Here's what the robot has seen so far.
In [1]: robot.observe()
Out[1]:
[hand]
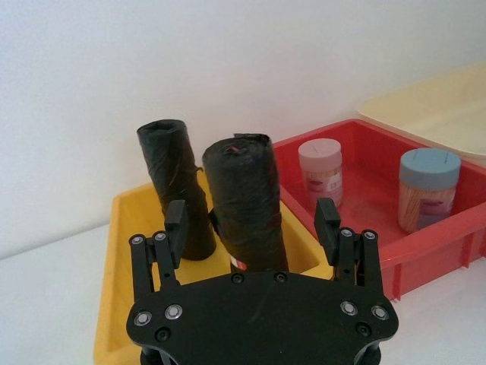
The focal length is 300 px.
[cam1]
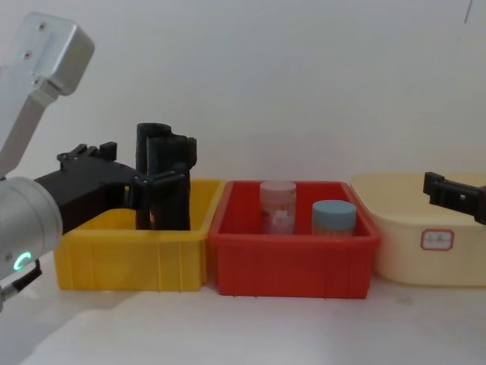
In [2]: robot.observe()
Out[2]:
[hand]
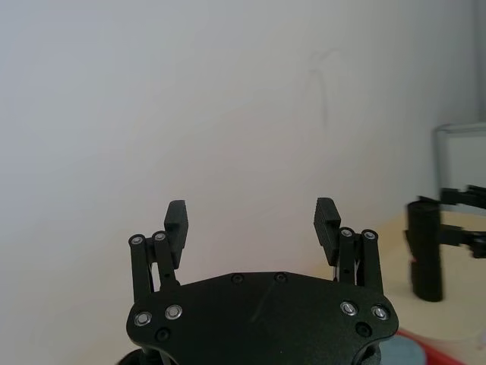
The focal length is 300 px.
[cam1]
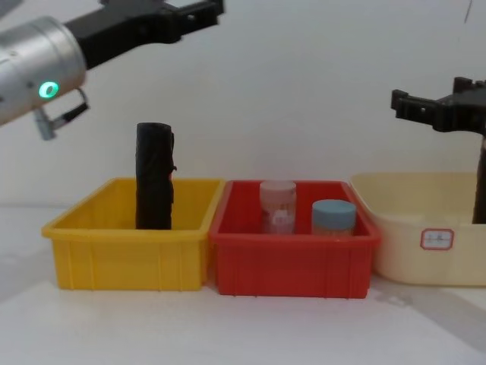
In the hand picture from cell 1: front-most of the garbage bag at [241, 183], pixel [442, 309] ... the garbage bag at [241, 183]
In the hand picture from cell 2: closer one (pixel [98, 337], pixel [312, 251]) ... pixel [98, 337]
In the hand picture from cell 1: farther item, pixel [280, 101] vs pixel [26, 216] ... pixel [280, 101]
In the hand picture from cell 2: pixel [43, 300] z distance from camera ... 33.3 centimetres
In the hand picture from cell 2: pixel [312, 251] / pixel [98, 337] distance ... 40.4 centimetres
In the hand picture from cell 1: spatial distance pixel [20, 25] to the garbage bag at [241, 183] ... 32.6 centimetres
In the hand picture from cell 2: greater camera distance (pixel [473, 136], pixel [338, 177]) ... pixel [473, 136]
